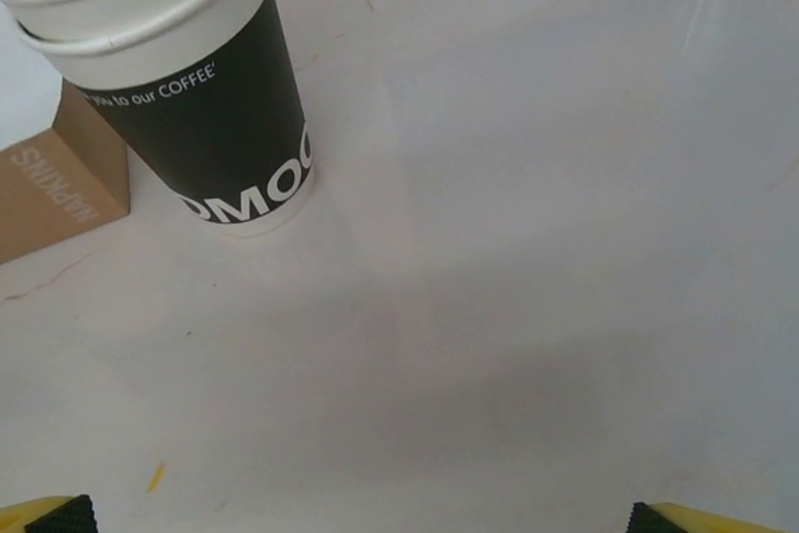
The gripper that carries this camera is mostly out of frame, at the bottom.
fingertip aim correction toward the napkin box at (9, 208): 167 mm to the left / 9 mm up
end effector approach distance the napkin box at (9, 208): 187 mm
